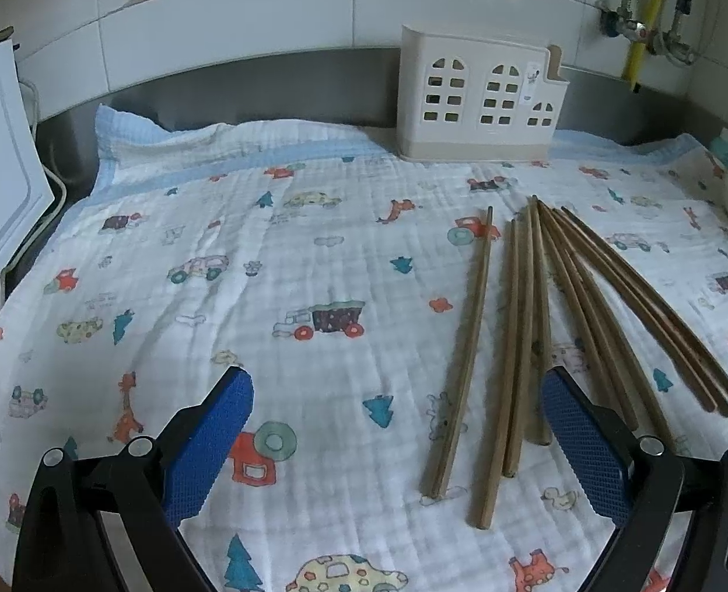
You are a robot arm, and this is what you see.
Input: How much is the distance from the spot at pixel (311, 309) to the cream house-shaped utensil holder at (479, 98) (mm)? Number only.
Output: 267
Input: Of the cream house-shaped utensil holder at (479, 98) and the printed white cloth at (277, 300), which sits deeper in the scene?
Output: cream house-shaped utensil holder
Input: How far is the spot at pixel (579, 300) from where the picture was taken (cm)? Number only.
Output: 21.9
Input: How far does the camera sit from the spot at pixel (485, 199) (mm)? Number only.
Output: 310
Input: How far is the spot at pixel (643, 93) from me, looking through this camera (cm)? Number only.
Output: 38.7
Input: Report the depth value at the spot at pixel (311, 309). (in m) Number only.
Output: 0.224
